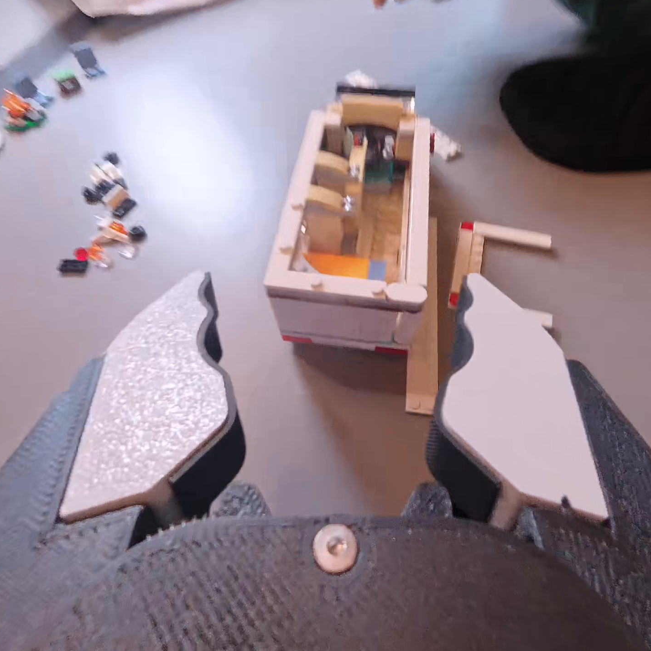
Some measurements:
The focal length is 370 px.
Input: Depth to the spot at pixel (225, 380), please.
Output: About 0.084 m.
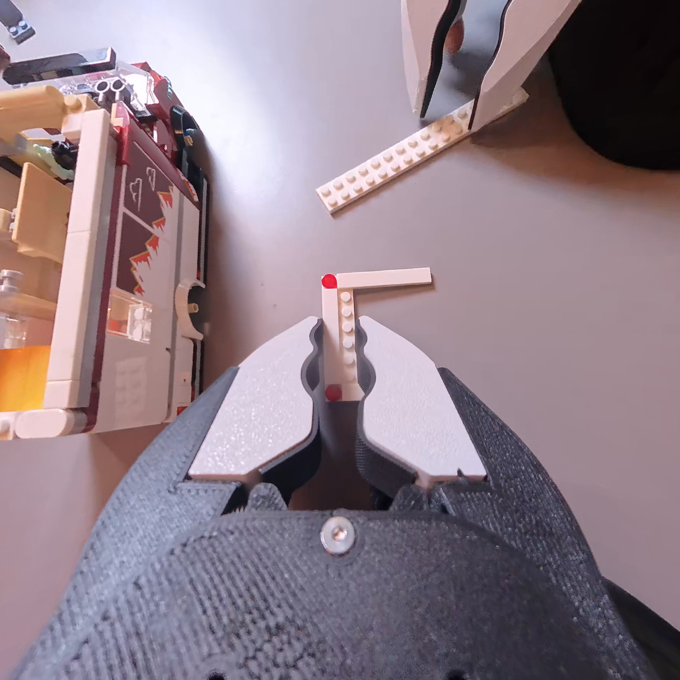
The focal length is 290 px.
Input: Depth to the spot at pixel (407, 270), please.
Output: About 0.147 m.
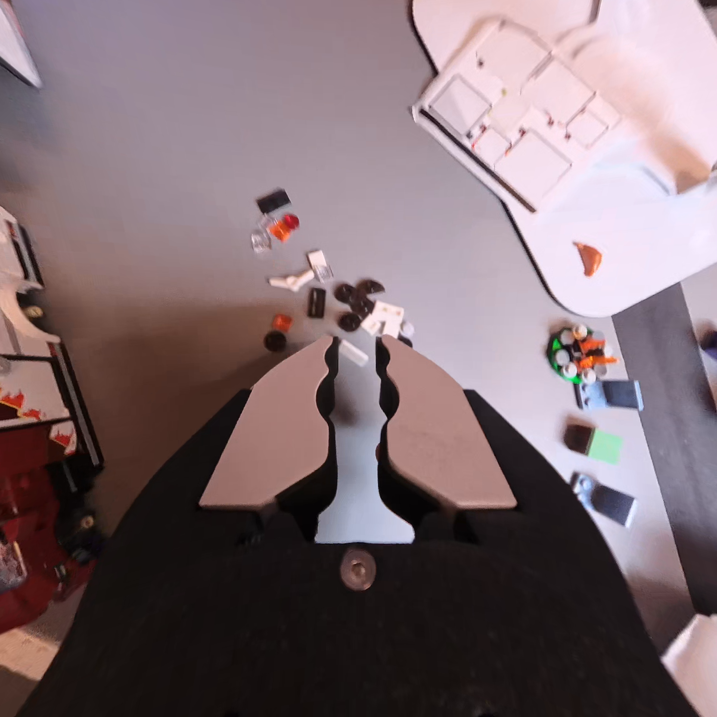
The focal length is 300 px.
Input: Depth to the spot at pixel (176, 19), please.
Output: About 0.168 m.
